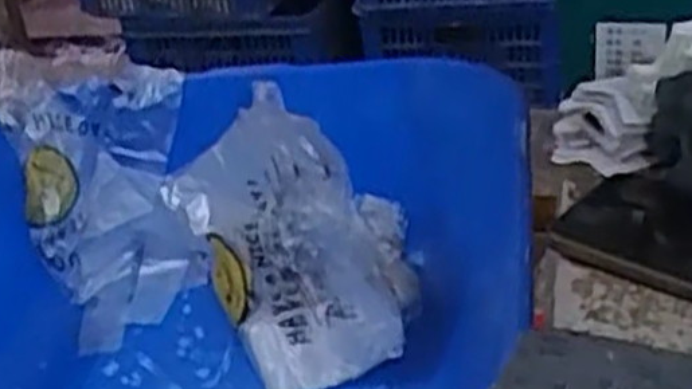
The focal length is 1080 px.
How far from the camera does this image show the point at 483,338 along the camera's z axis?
0.924 m

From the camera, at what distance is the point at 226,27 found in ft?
6.457

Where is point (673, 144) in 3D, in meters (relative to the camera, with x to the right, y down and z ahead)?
(0.176, -0.027, 0.578)

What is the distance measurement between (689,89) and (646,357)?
195mm

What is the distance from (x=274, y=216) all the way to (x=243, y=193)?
0.179 feet

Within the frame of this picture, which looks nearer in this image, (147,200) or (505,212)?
(505,212)

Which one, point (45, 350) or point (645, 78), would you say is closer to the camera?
point (645, 78)

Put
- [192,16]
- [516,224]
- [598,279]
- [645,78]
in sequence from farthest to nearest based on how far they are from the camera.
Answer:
[192,16] > [516,224] > [645,78] > [598,279]

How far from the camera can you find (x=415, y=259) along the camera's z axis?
0.967 meters

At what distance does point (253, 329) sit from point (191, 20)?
1.222 meters

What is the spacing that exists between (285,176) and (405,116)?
0.646 feet

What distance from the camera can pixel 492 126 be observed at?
0.871 metres

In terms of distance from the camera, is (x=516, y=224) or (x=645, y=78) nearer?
(x=645, y=78)

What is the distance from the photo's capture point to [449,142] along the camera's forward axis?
3.135ft

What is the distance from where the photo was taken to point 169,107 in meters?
0.989

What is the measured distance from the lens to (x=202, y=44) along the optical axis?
2008mm

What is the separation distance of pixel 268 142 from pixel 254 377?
187 mm

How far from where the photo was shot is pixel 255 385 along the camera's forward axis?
2.792 feet

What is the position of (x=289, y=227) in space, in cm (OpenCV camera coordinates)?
(-4.4, 2.5, 83.2)

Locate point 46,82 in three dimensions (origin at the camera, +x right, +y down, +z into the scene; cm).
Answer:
(-27.6, -10.3, 99.1)

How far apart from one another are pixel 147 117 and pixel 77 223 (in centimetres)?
11.7

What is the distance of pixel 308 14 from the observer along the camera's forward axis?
1.946 m

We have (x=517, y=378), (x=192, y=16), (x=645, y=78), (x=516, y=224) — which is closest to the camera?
(x=517, y=378)
